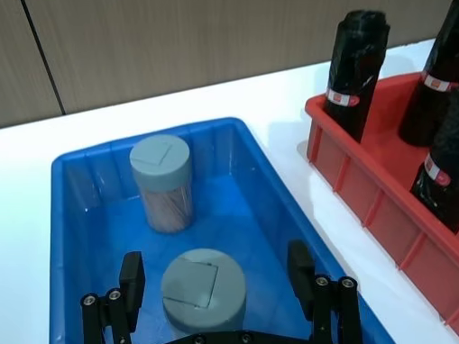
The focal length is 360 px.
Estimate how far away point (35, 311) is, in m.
0.28
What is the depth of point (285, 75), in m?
0.55
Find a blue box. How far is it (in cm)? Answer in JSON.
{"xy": [248, 214], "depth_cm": 33.3}
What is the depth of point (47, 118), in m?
0.48
